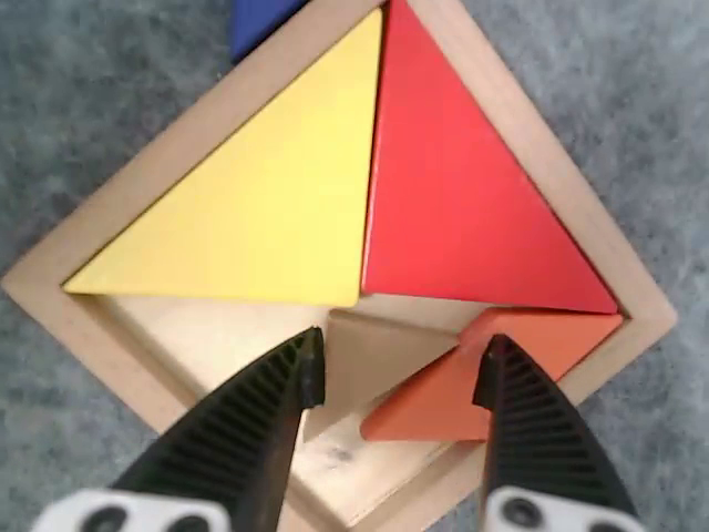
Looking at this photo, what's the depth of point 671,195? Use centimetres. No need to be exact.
approximately 14 cm

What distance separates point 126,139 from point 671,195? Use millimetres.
approximately 146 mm

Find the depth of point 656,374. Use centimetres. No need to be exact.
approximately 15 cm

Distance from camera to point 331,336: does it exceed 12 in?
no

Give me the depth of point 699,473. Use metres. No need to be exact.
approximately 0.16 m

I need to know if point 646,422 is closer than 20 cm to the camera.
yes

